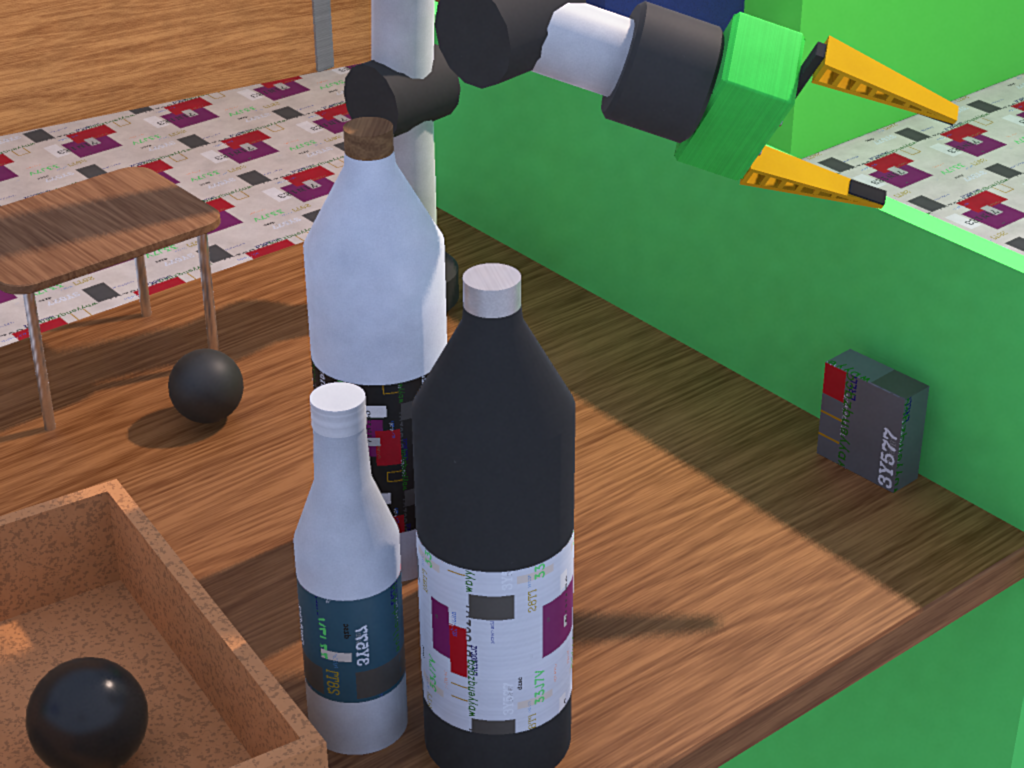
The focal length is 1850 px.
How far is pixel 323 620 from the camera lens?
1.048 metres

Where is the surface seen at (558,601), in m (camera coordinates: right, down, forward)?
(0.026, 0.121, 1.025)

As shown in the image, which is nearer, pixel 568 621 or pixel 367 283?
pixel 568 621

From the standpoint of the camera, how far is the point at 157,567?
3.774 ft

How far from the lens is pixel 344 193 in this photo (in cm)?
112.1

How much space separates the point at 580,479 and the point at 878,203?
0.994 feet

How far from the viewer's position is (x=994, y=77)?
11.643 feet

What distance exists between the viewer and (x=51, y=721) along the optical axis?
3.408 ft

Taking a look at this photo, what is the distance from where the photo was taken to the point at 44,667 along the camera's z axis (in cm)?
116.2

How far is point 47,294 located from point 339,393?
1.964 meters

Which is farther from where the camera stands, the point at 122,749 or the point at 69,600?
the point at 69,600

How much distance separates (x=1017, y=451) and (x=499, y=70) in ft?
1.496

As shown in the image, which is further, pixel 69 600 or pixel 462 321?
pixel 69 600

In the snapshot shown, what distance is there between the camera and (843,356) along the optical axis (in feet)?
4.379

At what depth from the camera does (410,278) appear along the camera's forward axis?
1.128m

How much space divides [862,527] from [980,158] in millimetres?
2126

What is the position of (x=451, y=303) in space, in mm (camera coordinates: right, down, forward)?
(-51, -68, 1554)
